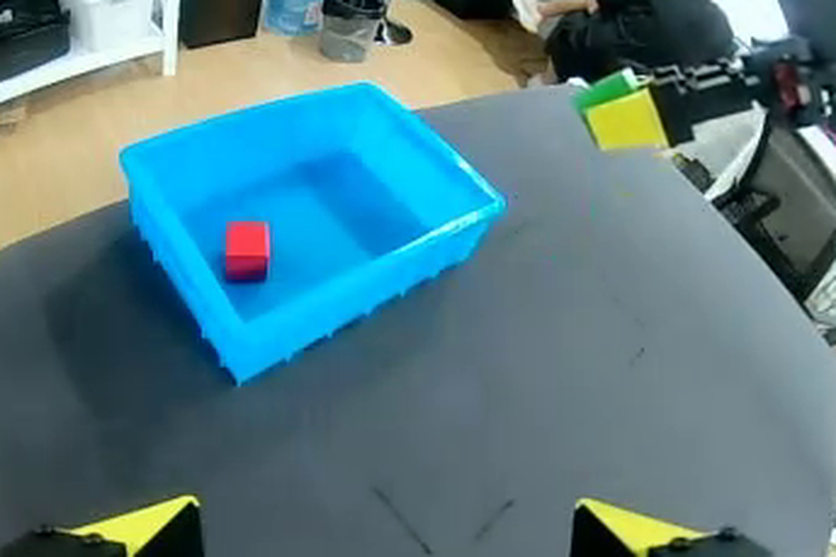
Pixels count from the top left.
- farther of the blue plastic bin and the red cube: The blue plastic bin
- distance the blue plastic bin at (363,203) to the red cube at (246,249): 0.131 meters
